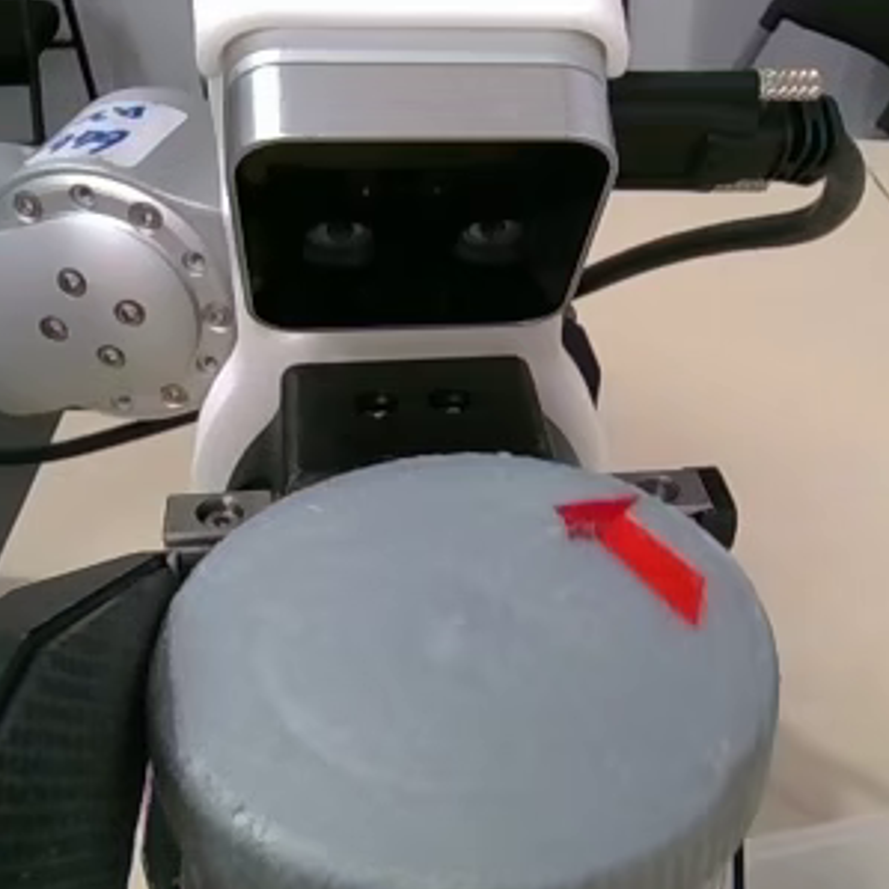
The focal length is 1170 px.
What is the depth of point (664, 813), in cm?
7.5
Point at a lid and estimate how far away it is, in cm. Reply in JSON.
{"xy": [453, 750], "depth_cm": 7.8}
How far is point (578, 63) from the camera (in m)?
0.12
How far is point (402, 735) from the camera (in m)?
0.08
